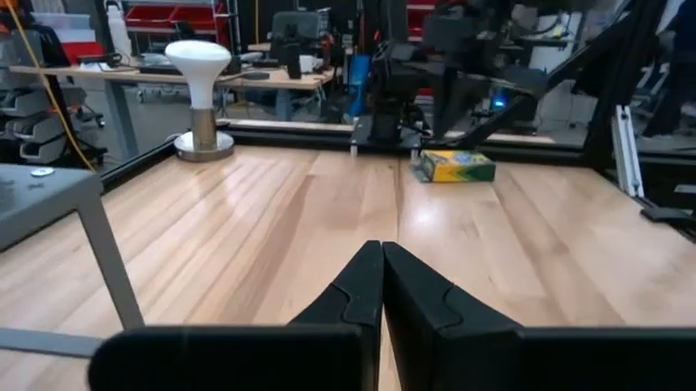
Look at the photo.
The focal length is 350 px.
Q1. What's the camera's distance to pixel x=83, y=344, in millimeters? A rough figure will do.
A1. 248 millimeters

Q2. Which is nearer to us in this shot, pixel x=237, y=46 or pixel x=107, y=154?
A2. Pixel x=107, y=154

Q3. Work out how much farther pixel x=655, y=205 lies from the camera than pixel x=79, y=224 does. (Unit: millimeters) A rough figure will do.
A3. 76 millimeters

Q4. what depth is pixel x=28, y=314 at
(Unit: millimeters) A rough figure will do.
A4. 275 millimeters

Q5. Report the point-to-point distance between pixel x=57, y=96 and pixel x=79, y=224. (Unit: millimeters) A rough figure will do.
A5. 2580 millimeters

Q6. From the camera's point of view, is pixel x=57, y=96 more than 1000 millimeters away? Answer yes or no.
A6. Yes

